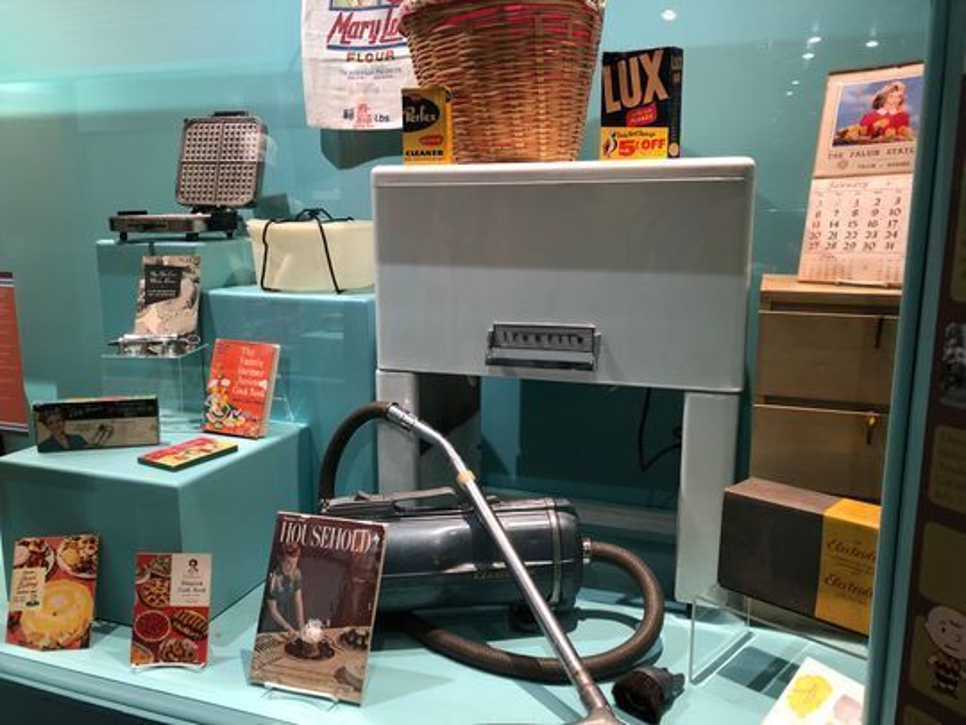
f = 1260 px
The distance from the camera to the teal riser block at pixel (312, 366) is 2.9 m.
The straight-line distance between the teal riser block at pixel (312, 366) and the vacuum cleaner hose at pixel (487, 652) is 0.8 m.
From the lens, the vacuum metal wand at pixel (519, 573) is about 2.3 m away.
